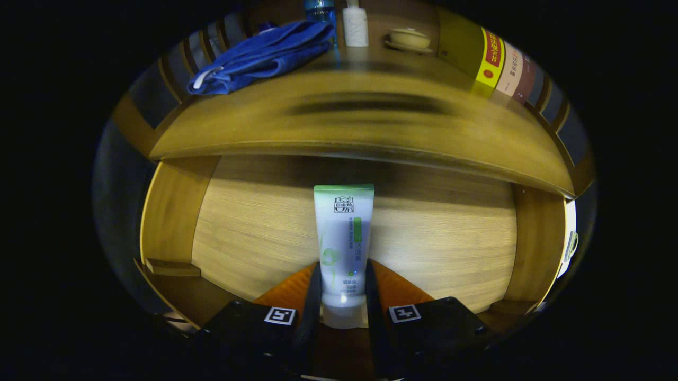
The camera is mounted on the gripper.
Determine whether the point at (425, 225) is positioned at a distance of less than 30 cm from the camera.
yes

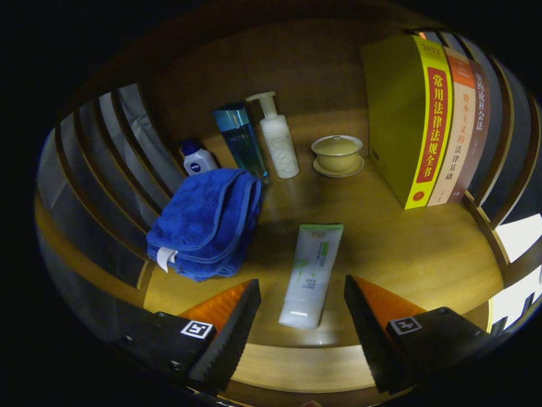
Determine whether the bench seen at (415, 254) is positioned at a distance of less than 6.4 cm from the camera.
no

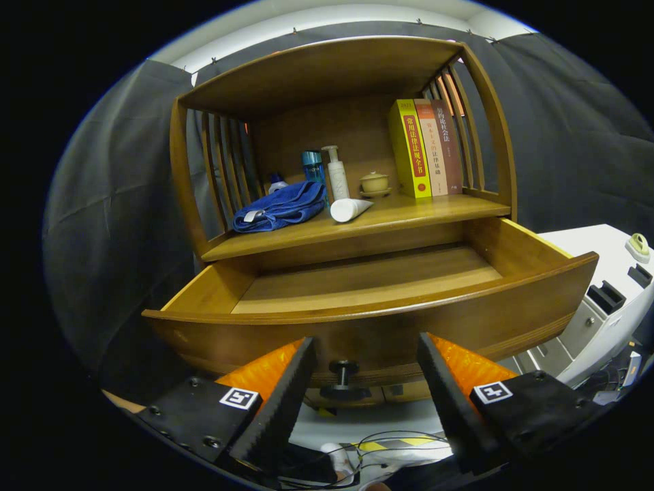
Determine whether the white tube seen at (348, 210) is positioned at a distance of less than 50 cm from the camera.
yes

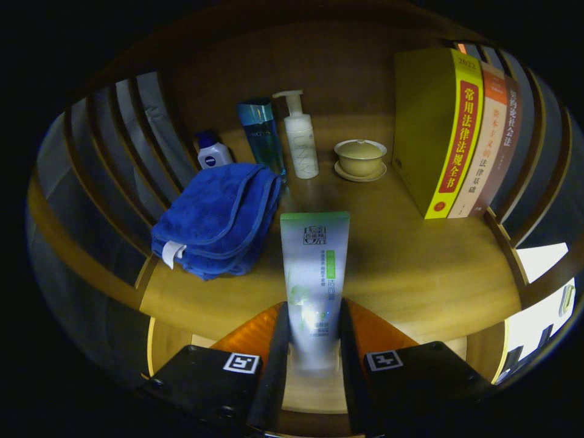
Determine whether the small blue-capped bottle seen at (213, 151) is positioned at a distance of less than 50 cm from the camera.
yes

